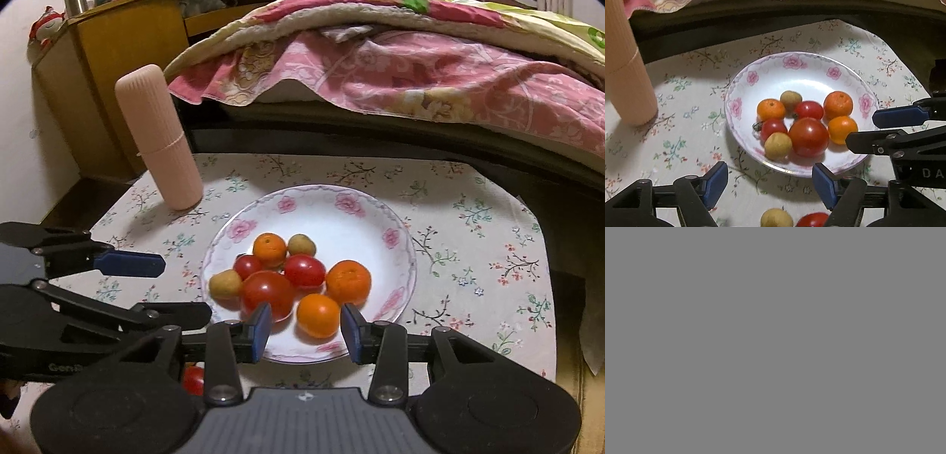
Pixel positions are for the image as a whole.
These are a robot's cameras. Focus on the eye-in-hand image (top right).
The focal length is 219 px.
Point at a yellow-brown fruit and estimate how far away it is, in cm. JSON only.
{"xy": [777, 146], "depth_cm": 19.6}
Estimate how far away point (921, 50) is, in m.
0.509
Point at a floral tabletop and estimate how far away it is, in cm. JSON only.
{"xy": [634, 153], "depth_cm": 22.3}
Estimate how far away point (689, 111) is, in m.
0.267
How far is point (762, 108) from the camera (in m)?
0.238
